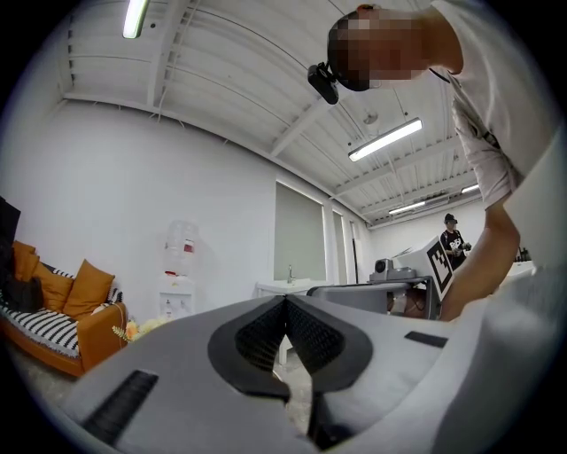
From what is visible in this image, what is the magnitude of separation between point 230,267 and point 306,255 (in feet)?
4.708

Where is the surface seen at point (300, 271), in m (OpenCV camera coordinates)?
(0.289, 0.792, 2.257)

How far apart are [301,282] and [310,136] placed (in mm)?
2303

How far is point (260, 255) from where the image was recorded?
175.2 cm

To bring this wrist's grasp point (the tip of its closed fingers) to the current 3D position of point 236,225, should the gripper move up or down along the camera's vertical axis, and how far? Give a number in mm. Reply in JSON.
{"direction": "up", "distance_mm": 65}

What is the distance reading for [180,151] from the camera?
132.1cm

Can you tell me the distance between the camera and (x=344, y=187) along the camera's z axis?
9.958 ft

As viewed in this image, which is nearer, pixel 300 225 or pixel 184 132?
pixel 184 132

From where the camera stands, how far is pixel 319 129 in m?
1.787

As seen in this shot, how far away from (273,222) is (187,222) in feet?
3.986

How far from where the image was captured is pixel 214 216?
1.473 metres

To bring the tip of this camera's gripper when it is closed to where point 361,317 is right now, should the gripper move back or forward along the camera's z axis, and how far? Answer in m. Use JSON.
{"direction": "back", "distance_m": 0.052}

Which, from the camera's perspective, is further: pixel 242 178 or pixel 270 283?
pixel 242 178

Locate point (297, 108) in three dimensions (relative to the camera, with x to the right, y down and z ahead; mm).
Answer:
(178, -1619, 1475)

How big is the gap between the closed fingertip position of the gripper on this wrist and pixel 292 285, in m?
1.442

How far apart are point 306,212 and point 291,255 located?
103.5 cm

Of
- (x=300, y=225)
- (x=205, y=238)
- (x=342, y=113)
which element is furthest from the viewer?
(x=300, y=225)

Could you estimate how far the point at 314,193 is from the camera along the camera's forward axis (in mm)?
3069

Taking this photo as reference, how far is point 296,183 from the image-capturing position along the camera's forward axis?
2.697 meters

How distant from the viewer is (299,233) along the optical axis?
8.082 ft

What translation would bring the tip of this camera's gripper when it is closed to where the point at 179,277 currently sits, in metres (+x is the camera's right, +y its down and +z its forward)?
(-0.859, 0.365, 0.772)

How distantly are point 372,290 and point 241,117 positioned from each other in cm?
231.4

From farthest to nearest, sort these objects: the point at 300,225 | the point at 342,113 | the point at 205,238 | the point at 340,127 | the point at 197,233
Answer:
the point at 300,225 > the point at 340,127 > the point at 342,113 > the point at 205,238 > the point at 197,233

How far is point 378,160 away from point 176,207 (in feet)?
11.321

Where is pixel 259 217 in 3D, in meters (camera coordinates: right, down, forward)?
(-0.359, -0.127, 1.886)

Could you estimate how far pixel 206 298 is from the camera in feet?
3.864

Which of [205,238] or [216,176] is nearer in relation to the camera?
[205,238]
